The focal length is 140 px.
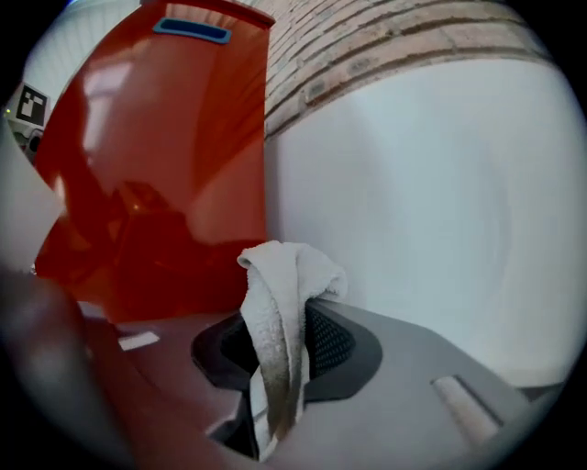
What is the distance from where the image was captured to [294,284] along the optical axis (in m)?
0.094

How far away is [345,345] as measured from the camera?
5.3 cm

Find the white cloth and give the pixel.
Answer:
(280, 285)

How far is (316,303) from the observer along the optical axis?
0.092 metres

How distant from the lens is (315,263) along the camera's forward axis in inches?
4.24

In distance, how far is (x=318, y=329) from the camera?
7.7 centimetres

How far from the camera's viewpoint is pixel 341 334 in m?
0.058
